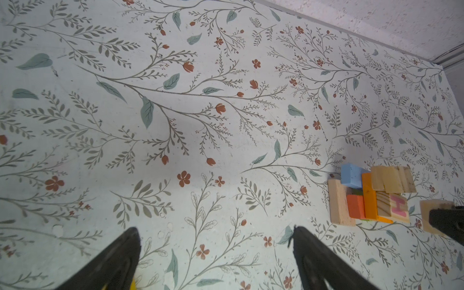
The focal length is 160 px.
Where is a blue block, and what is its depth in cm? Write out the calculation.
Position in the image: (351, 171)
Opposite edges: (348, 186), (356, 166)
Apparent size = √((356 - 348)² + (186 - 166)²) = 22 px
Real size ≈ 3.2 cm
Depth = focal length × real size / apparent size = 160 × 3.2 / 22 = 23.3 cm
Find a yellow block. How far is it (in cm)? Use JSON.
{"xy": [369, 194], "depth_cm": 22.2}
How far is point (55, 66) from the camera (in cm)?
19.2
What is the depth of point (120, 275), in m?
0.08
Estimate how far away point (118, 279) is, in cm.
8.2
